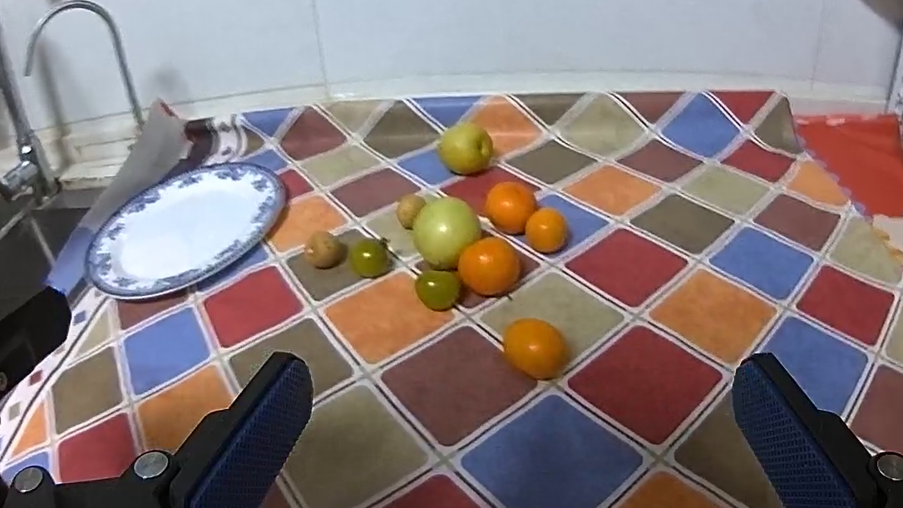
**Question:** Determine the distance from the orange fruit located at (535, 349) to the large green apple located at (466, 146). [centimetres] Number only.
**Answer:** 23.4

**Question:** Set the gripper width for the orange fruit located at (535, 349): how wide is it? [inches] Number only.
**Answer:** 1.5

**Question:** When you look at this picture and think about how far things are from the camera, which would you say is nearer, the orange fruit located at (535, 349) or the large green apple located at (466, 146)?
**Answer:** orange fruit

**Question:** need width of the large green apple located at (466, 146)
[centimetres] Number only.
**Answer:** 4.9

